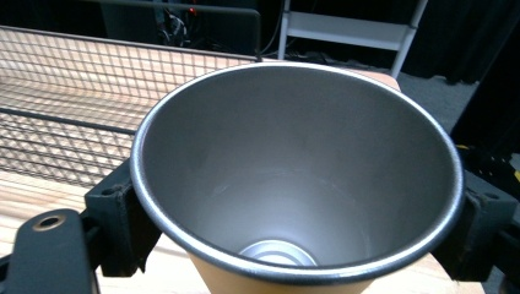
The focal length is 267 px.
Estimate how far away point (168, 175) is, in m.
0.082
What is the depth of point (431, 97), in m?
1.653
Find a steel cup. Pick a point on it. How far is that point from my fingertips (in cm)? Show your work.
Where the fingertips would meet: pixel (280, 167), depth: about 11.2 cm
Steel cup: pixel (294, 178), depth: about 12.6 cm
Forward = object depth - fingertip depth = 12.6 - 11.2 = 1.4 cm
Right of the fingertips: about 0.8 cm
Down from the fingertips: about 0.6 cm
Straight-line distance = sqrt(forward^2 + right^2 + down^2) = sqrt(1.4^2 + 0.8^2 + 0.6^2) = 1.7 cm
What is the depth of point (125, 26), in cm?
132.5
